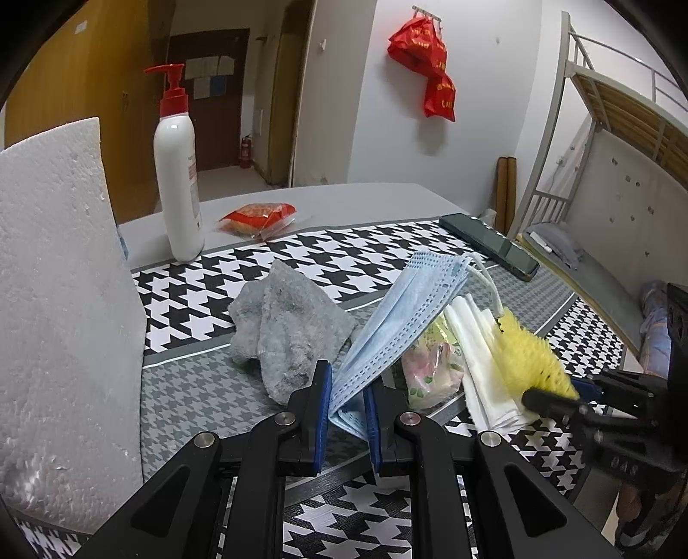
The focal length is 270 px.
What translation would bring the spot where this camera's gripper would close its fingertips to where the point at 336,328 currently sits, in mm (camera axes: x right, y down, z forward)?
(-6, -15, 54)

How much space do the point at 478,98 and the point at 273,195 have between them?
67.33 inches

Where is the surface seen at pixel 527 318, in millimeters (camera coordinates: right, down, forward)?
(196, 21, 237)

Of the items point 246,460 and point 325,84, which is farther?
point 325,84

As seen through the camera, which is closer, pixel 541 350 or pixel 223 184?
pixel 541 350

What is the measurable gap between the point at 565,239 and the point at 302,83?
2.000 meters

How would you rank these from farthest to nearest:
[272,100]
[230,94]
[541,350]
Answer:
[230,94] → [272,100] → [541,350]

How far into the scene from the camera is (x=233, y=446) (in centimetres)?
6.8

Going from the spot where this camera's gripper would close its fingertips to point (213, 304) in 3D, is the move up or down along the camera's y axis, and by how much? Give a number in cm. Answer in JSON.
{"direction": "up", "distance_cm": 3.0}

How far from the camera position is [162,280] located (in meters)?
0.208

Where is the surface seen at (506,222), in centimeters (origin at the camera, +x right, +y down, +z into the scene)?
(140.1, -67.0, 193.6)

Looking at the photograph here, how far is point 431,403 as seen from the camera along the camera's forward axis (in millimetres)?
144

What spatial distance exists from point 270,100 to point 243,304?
2805 mm

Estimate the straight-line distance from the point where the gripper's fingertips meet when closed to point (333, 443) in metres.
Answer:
0.046

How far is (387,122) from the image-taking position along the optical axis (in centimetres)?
111.1

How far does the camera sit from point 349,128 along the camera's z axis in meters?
1.113

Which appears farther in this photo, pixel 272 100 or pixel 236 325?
pixel 272 100

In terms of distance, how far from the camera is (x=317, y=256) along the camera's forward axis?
10.44 inches

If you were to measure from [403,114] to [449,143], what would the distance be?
43.7 centimetres

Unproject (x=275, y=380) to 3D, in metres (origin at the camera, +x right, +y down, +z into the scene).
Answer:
(-0.037, 0.043, 0.132)

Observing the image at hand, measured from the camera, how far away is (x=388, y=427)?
0.076 metres

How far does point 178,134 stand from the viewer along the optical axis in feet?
0.514

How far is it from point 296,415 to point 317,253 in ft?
0.681

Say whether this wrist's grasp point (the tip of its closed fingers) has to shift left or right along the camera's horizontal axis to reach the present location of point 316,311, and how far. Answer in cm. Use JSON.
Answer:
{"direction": "left", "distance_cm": 2.0}

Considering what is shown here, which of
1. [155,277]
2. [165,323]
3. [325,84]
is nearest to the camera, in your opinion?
[165,323]

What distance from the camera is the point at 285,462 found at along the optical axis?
0.064 m

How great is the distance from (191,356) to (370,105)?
130.6 cm
